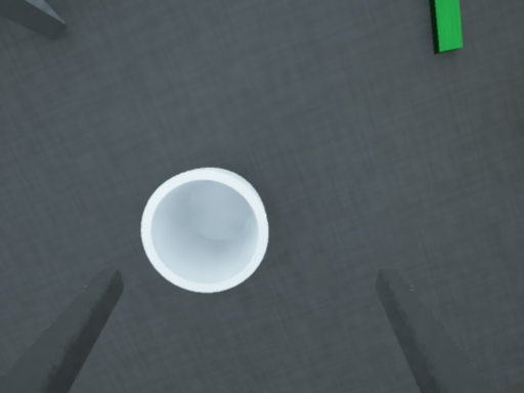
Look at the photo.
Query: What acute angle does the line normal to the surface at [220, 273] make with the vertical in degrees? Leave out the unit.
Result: 88
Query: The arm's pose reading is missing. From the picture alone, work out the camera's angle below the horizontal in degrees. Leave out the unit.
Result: 80
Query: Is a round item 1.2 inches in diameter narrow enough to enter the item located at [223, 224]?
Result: Yes.
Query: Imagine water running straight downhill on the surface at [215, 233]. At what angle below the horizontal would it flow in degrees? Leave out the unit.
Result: 1
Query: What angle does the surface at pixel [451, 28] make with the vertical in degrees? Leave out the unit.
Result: 90
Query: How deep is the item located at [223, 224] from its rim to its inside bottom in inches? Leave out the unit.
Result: 1.9
